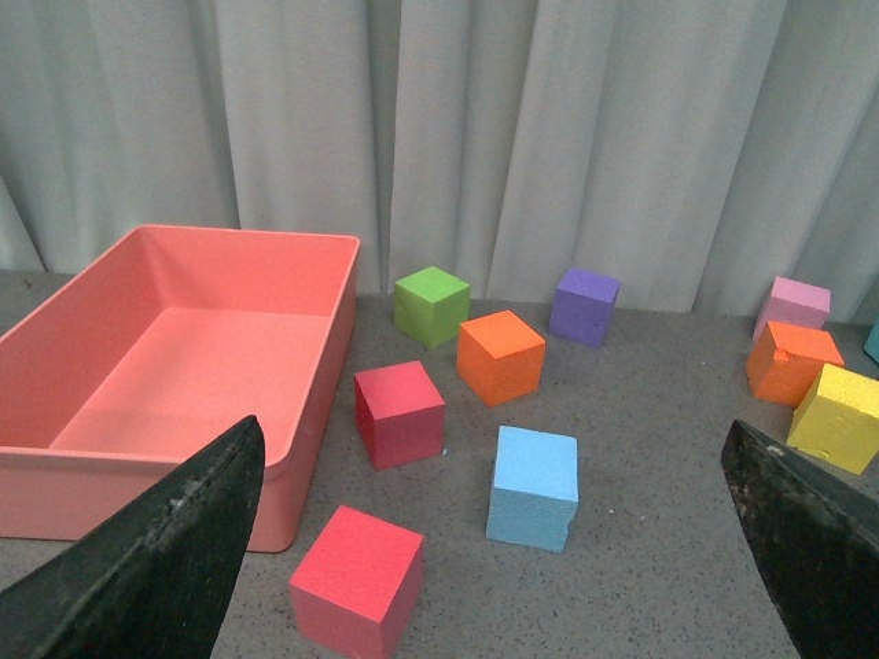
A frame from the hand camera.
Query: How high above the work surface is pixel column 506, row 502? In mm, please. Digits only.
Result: 44
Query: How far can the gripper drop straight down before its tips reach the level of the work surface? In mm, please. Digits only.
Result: 276
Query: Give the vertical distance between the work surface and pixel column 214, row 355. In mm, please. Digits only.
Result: 0
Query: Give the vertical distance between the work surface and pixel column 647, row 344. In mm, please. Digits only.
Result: 0
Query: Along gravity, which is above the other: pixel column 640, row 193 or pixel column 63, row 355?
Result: pixel column 640, row 193
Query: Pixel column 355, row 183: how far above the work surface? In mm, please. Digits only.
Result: 143
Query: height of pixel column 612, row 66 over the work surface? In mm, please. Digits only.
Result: 280
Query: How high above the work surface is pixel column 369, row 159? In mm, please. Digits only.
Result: 170
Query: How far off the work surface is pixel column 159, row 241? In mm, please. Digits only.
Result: 85
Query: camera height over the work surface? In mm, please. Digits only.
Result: 347
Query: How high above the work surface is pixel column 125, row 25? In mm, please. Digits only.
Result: 291
